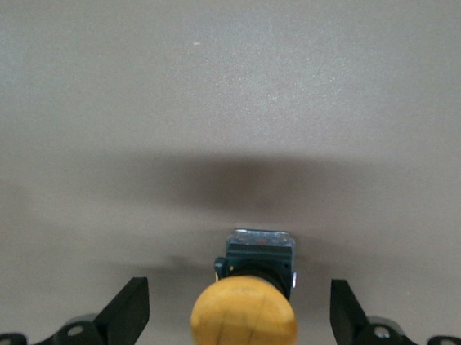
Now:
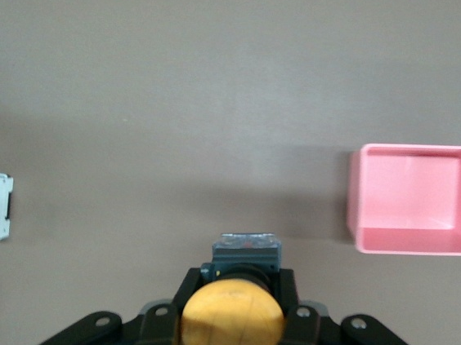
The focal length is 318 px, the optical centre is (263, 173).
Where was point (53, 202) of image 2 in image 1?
[54, 220]
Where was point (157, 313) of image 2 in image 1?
on the gripper
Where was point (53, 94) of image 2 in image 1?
out of view
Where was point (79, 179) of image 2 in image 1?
[105, 171]
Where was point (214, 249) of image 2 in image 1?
moved
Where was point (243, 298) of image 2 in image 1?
moved
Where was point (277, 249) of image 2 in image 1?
moved
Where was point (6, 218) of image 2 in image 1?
out of view
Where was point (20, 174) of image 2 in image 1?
out of view
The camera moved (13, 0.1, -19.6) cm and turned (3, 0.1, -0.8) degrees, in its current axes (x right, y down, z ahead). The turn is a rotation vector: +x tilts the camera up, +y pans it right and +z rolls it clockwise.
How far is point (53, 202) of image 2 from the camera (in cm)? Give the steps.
Match in image 1: (54, 220)
Lens distortion: small
Without the rotation = (54, 220) rotated by (-3, -0.1, 0.8) degrees = (51, 234)
Shift in y = 234 - 202 = 32 px
Pixels from centre = 234 - 173 = 61 px
Depth = (focal length × move down - pixels from centre × move ahead) / shift = (318 × 0.1 - 61 × (-19.6)) / 32 = (31.8 - (-1195.6)) / 32 = 1227.4 / 32 = 38.4 cm
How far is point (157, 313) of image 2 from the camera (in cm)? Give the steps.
Match in image 1: it moves with the camera, so can't triangulate
Depth ≈ 11.5 cm
